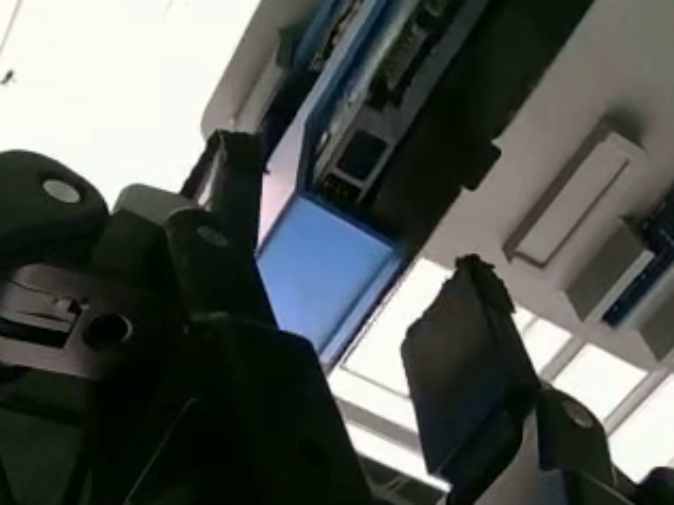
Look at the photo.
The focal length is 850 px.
When point (619, 442) and point (547, 37) are compared by distance to the camera, the closer is point (547, 37).
The distance from the camera to point (585, 295) is 309 millimeters.
Subtracting the depth of point (146, 15) from that of point (608, 418) gives 83 millimeters.
